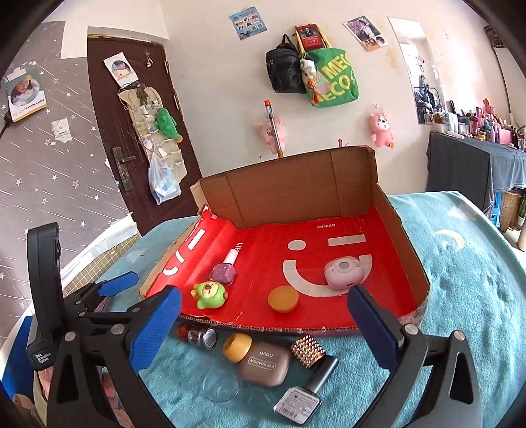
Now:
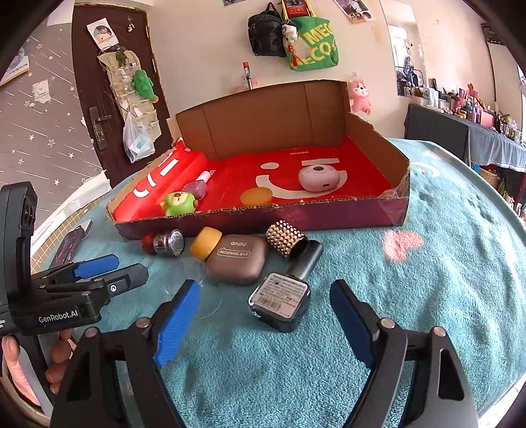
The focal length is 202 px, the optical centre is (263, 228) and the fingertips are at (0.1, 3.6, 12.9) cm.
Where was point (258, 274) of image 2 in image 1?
[282, 381]
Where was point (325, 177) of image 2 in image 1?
[349, 277]
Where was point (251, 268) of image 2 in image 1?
[277, 378]
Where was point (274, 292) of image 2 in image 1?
[293, 404]
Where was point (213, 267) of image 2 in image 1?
[244, 372]
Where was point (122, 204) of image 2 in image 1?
[152, 286]
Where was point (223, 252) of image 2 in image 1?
[253, 361]
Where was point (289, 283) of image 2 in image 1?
[305, 397]
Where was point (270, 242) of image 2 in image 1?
[294, 353]
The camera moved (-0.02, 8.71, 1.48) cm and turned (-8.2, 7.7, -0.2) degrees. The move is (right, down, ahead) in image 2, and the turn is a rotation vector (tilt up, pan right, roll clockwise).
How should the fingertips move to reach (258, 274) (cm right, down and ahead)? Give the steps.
In image 1: (282, 381)
Lens distortion: too large to triangulate
Estimated depth ≈ 15.7 cm
Right of the camera = (x - centre x) · depth / focal length = (258 - 263) · 15.7 / 202 = -0.4 cm
Down from the camera = (y - centre y) · depth / focal length = (274 - 228) · 15.7 / 202 = 3.6 cm
From the fingertips = (right, down, depth) - fingertips = (-0.4, 3.6, 15.7) - (0.1, 3.6, 12.9) = (-0.5, 0.0, 2.8) cm
Between the fingers? no
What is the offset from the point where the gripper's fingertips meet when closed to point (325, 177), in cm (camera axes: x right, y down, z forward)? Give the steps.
In image 1: (349, 277)
Lens distortion: too large to triangulate
Estimated depth ≈ 22.9 cm
Right of the camera ≈ 7.4 cm
Down from the camera ≈ -6.1 cm
From the fingertips = (right, down, depth) - fingertips = (7.4, -6.1, 22.9) - (0.1, 3.6, 12.9) = (7.3, -9.7, 10.0) cm
Between the fingers? no
